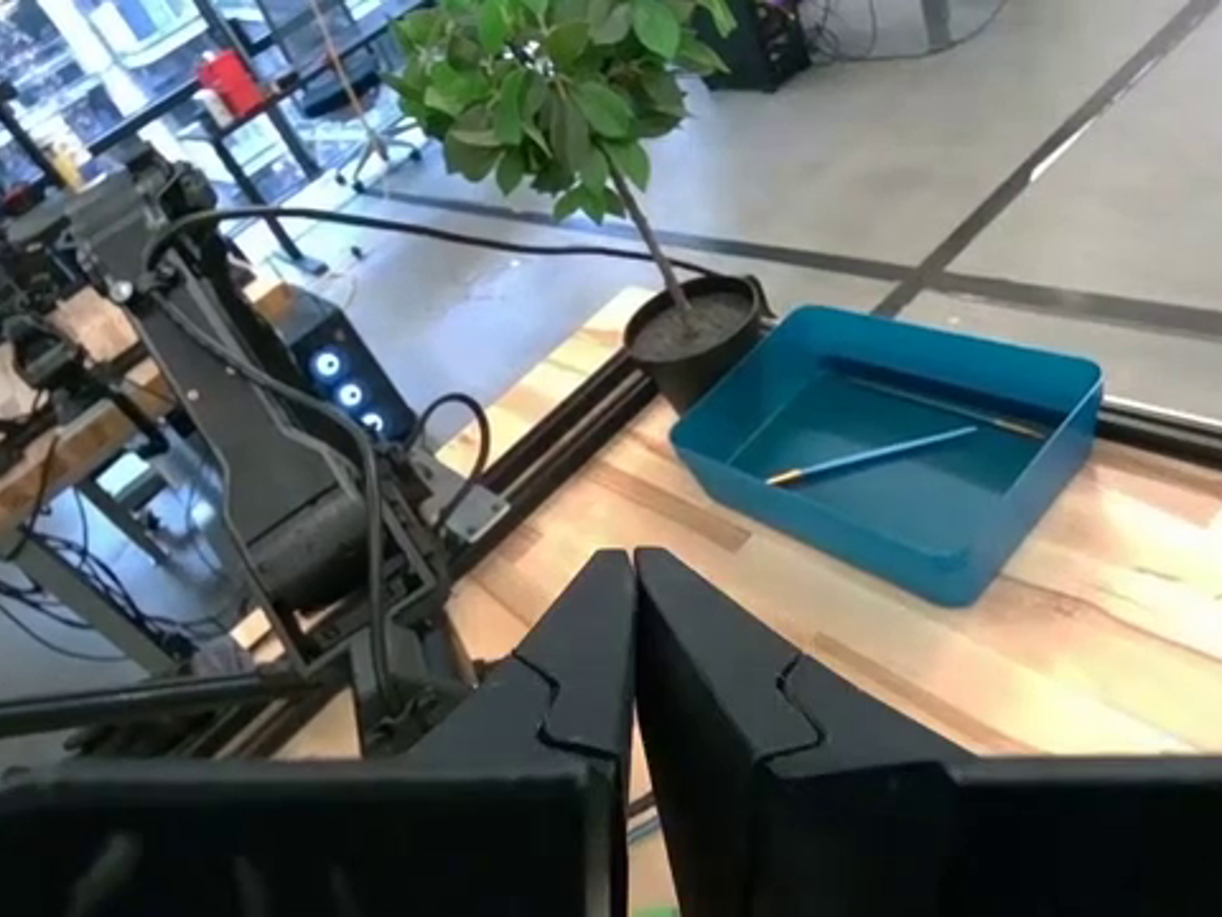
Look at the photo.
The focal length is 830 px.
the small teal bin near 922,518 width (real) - 25.6 centimeters.
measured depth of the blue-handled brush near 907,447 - 63.1 centimeters.
